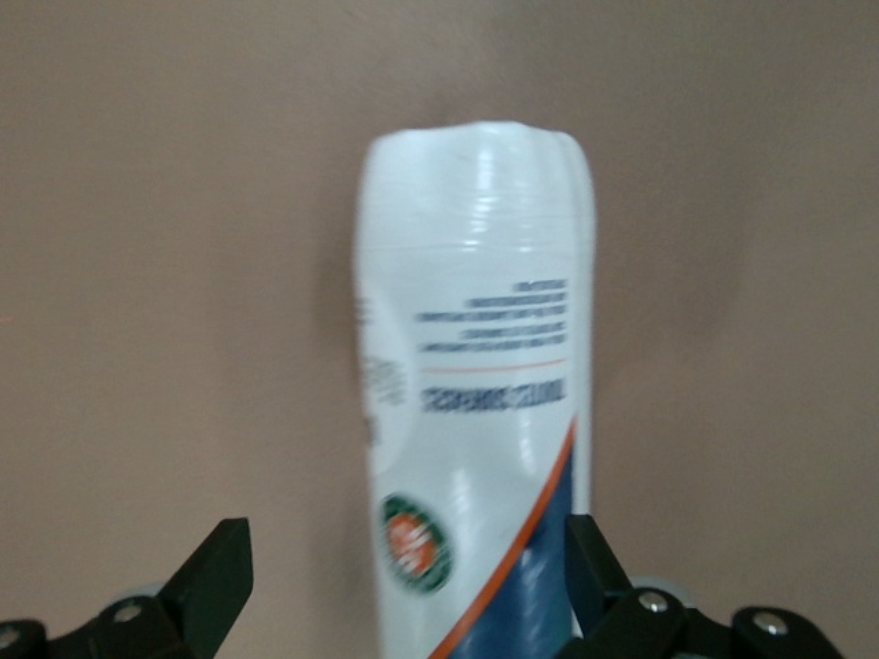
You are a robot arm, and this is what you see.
How far laterally do the gripper fingers have to travel to be aligned with the can at pixel (474, 342) (centimetres)? right 1.9cm
What's the gripper-frame vertical offset between the gripper's line and the can at pixel (474, 342) (centimetres)? up 5.9cm
